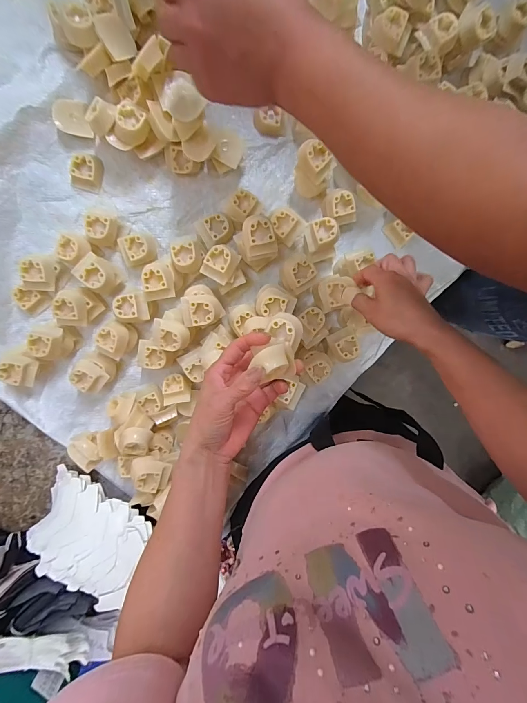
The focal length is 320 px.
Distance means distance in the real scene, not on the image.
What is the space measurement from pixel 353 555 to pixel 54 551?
0.446 meters

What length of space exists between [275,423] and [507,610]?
0.349m

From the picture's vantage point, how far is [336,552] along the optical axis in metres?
0.209

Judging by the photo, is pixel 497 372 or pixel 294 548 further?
pixel 497 372

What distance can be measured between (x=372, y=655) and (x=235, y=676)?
0.071 meters

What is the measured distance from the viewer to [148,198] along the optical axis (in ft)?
1.443

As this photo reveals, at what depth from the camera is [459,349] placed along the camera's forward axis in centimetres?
29.5

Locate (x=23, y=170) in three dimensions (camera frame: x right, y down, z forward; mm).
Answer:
(-315, -237, 421)

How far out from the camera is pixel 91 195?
434 millimetres

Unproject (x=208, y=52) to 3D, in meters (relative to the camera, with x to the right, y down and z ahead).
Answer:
(-0.045, -0.241, 0.260)

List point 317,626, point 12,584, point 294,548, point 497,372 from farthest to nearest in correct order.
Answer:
point 12,584
point 497,372
point 294,548
point 317,626

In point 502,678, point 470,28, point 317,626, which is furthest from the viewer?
point 470,28

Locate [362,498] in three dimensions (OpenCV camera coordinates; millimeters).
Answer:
(78, 115, 251)

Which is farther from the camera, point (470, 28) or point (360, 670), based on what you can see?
point (470, 28)

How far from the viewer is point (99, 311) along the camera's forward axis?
441mm

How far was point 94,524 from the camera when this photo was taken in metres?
0.451

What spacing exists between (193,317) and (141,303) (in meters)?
0.084

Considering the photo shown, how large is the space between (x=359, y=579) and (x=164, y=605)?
0.590 feet

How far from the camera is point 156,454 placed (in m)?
0.435

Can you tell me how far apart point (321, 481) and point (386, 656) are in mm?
152

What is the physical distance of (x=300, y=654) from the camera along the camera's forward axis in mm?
163

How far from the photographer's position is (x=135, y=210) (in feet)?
1.441
